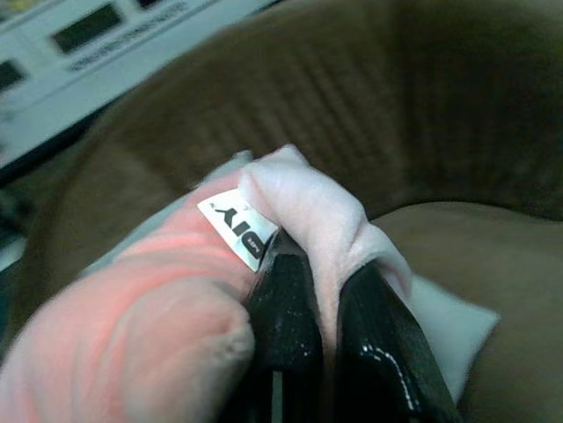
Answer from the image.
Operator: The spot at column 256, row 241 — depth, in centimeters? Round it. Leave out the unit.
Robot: 10
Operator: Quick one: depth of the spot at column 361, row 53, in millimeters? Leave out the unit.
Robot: 559
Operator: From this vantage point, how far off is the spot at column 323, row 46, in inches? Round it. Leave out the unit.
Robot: 22
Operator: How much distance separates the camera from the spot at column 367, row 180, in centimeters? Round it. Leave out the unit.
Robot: 62
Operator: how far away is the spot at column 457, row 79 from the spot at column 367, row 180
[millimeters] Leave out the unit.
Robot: 202
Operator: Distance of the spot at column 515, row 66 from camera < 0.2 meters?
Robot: no
